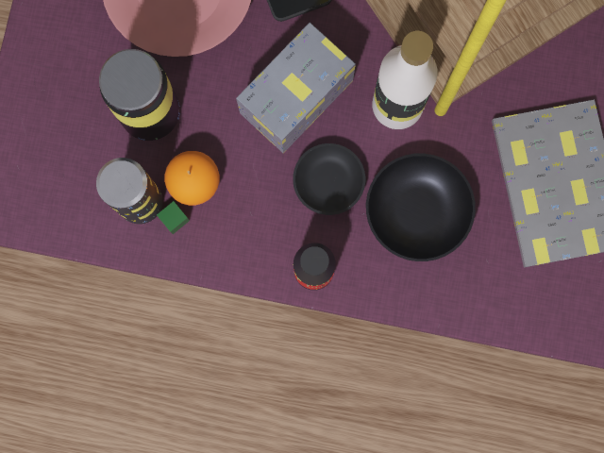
Input: I'd like to know the width of the bowl @ (420, 207).
Output: 12 cm
Input: Tell me the distance from the viewpoint to the cube @ (173, 217).
Output: That's 124 cm.
Input: Width across the jar, please.
Output: Just about 7 cm.
Input: Check whether the width of the bottle @ (314, 266) is under 2 cm. Write 1 for yes and 0 for no.
Output: 0
Input: Depth to the jar, please.
Output: Maybe 113 cm.
